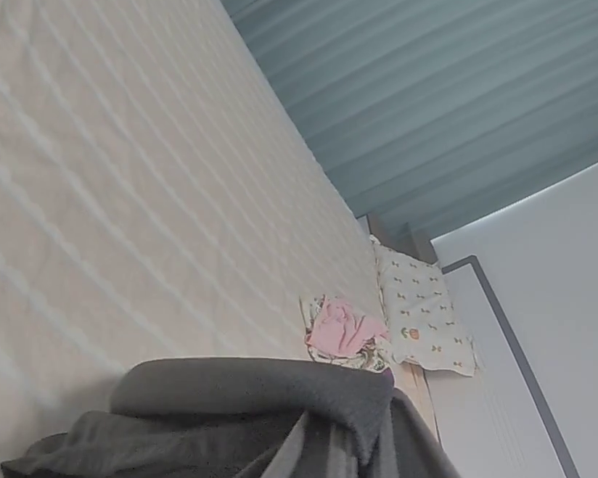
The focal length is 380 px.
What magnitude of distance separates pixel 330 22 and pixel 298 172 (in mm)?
816

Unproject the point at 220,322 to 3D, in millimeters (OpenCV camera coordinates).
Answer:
(-126, 132, 599)

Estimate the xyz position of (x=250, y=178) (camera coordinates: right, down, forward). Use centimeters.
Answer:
(-12.2, -14.7, 91.9)

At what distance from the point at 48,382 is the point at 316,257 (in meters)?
0.84

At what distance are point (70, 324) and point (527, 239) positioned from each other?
6.591ft

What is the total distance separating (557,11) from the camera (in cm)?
137.8

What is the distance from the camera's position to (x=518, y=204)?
199.0cm

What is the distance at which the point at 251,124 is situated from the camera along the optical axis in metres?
1.07

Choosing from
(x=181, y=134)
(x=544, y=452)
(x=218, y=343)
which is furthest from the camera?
(x=544, y=452)

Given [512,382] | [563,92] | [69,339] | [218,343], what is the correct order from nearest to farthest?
1. [69,339]
2. [218,343]
3. [512,382]
4. [563,92]

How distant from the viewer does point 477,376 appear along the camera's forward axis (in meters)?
1.41

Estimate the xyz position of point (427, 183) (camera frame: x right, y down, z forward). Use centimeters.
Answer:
(72.2, -30.6, 202.3)

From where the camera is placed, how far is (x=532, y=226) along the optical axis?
1.81 meters

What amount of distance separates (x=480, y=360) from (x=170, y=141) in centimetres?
144.3

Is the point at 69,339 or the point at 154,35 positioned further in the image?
the point at 154,35

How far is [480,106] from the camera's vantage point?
1723 millimetres

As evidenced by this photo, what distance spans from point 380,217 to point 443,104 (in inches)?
29.65

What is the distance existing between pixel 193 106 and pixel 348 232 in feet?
3.05

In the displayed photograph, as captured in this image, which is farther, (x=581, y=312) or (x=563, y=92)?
(x=563, y=92)

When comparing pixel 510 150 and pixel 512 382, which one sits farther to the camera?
pixel 510 150

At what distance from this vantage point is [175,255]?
22.37 inches

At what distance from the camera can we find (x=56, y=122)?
0.44 m

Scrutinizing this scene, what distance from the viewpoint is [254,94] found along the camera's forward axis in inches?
47.82
